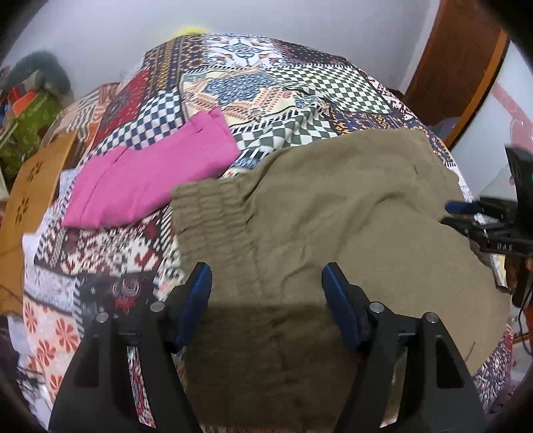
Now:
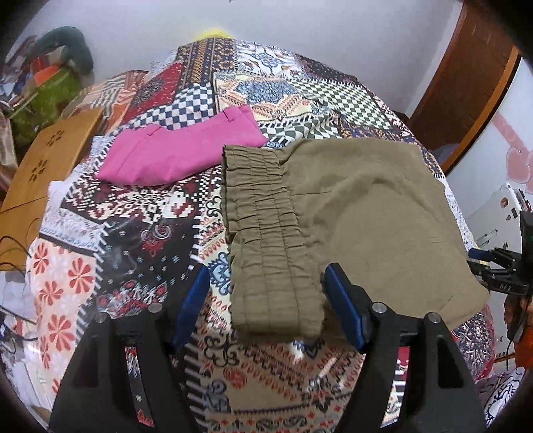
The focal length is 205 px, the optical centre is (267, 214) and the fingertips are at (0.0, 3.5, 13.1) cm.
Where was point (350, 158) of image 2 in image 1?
[344, 163]
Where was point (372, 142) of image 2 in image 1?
[371, 134]
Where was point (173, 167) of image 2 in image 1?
[135, 204]
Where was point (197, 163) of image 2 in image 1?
[160, 195]
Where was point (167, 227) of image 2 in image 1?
[134, 281]
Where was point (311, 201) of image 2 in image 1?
[284, 256]
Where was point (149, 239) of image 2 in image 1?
[120, 296]
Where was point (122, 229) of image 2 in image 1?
[92, 286]
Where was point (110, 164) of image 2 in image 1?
[74, 208]
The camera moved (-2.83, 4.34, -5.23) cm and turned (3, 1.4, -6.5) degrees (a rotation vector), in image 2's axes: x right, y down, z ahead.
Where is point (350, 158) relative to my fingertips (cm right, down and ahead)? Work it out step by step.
Match in image 1: (344, 163)
Lens distortion: too large to triangulate
Estimated depth ≈ 23.9 cm
Right of the camera ≈ 10.5 cm
Down from the camera ≈ -7.1 cm
Offset = (right, down, depth) − fingertips = (10.5, -7.1, 23.9) − (0.0, 3.5, 13.1) = (10.5, -10.6, 10.8) cm
Would closing now pinch that exact spot? no
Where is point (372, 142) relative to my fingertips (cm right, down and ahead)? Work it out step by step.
Match in image 1: (371, 134)
Lens distortion: too large to triangulate
Estimated depth ≈ 26.8 cm
Right of the camera ≈ 15.9 cm
Down from the camera ≈ -11.0 cm
Offset = (right, down, depth) − fingertips = (15.9, -11.0, 26.8) − (0.0, 3.5, 13.1) = (15.9, -14.5, 13.7) cm
Would closing now pinch that exact spot? no
